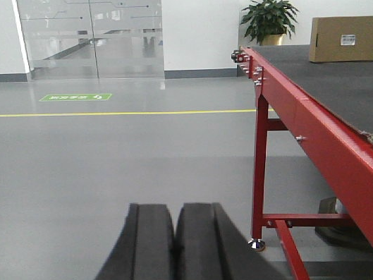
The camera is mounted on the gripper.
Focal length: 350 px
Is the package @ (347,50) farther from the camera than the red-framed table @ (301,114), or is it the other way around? The package
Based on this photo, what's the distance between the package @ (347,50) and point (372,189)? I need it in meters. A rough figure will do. 0.9 meters
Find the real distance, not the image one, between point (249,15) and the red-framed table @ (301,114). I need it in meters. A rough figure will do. 3.6 meters
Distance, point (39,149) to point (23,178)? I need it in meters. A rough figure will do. 0.4 meters
